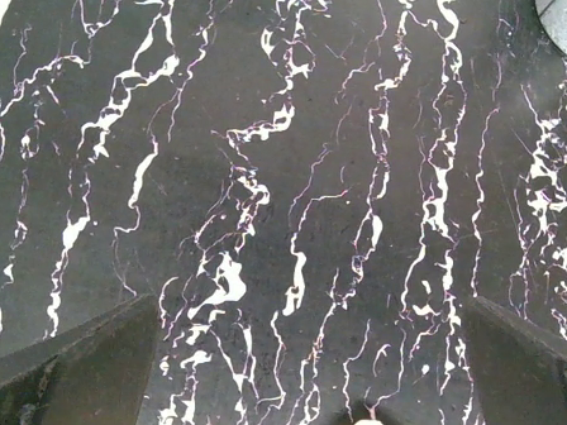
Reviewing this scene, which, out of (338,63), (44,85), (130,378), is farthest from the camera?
(338,63)

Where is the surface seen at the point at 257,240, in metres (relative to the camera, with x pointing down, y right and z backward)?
(0.024, -0.021, -0.406)

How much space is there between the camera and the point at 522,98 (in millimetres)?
475

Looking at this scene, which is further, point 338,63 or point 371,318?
point 338,63

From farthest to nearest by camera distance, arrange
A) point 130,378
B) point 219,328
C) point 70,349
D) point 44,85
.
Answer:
point 44,85 → point 219,328 → point 130,378 → point 70,349

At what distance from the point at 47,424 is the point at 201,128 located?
14.05 inches

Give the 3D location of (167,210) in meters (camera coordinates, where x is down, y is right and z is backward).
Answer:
(-0.001, -0.092, -0.405)

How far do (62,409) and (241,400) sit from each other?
295 millimetres

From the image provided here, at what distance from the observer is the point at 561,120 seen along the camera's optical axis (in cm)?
47.4

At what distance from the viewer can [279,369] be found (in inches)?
14.95

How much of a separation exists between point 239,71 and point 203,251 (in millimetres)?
164

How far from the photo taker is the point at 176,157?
418mm

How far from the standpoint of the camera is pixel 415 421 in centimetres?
38.0

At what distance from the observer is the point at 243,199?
415mm

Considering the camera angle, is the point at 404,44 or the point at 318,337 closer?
the point at 318,337

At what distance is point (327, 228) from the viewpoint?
0.416 meters

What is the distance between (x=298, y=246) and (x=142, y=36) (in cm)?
22.8

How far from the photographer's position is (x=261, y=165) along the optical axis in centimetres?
42.5

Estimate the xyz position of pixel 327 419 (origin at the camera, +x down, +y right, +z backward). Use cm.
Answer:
(16.0, 3.4, -37.3)

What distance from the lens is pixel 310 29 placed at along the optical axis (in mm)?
468

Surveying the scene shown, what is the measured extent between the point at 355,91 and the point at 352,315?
0.662 ft

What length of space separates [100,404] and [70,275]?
0.976 ft

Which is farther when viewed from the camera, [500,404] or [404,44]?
[404,44]
